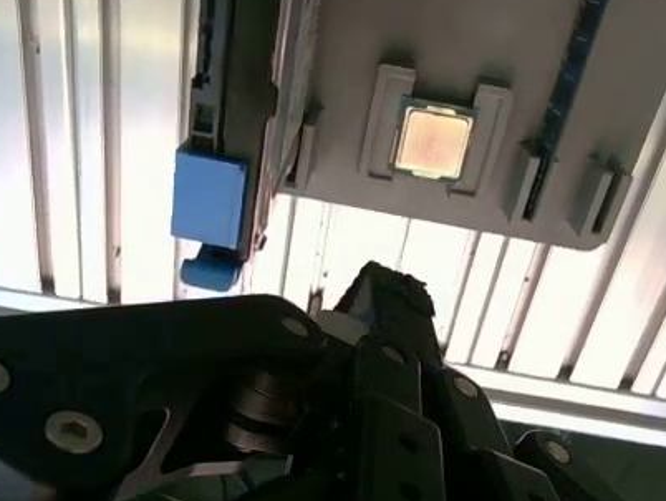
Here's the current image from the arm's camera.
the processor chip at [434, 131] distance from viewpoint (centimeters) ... 32
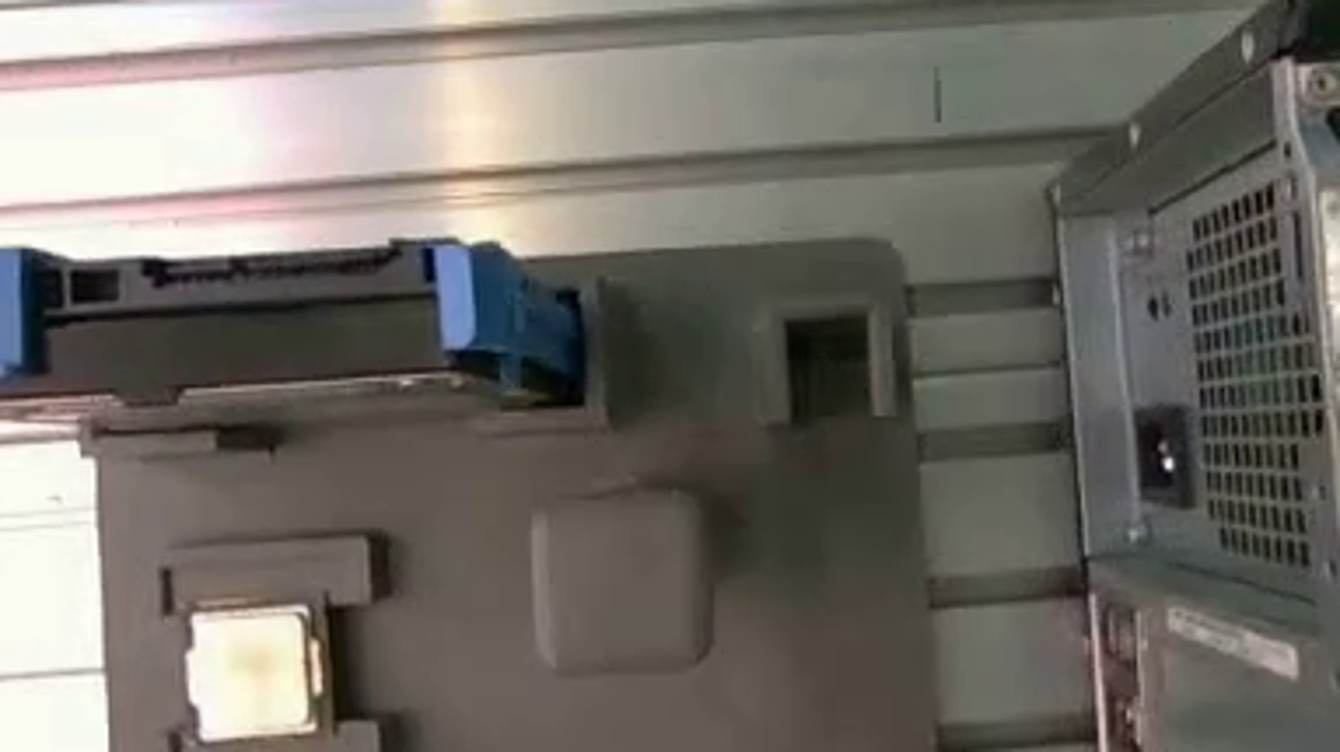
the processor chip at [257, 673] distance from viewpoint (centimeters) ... 35
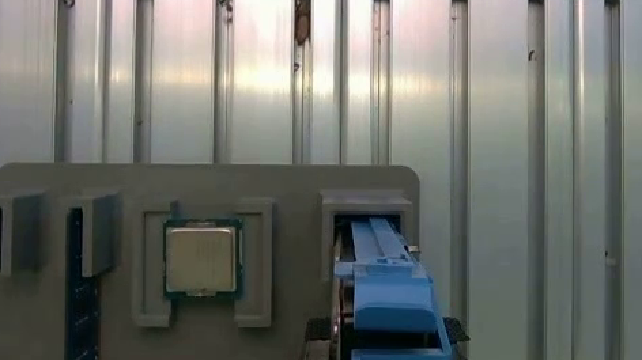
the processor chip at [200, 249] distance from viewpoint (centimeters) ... 25
